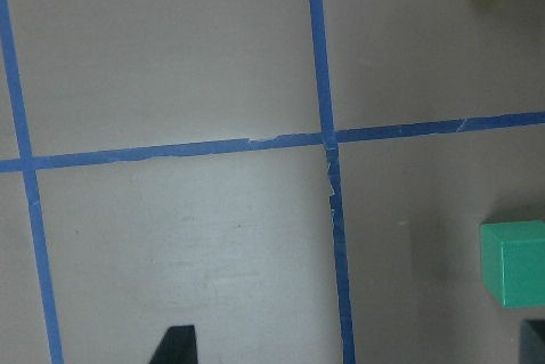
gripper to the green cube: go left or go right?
Right.
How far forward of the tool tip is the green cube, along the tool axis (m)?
0.207 m.
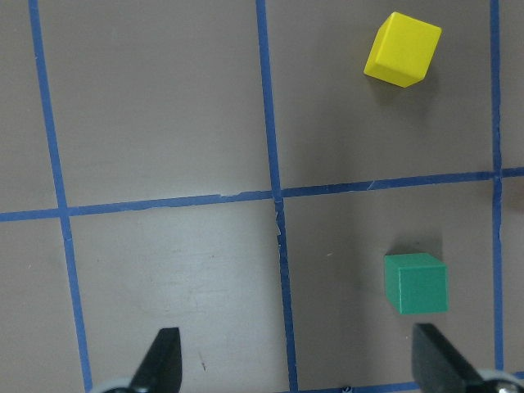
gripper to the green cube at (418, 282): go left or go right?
Right.
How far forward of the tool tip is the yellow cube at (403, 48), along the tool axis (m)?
0.213 m.
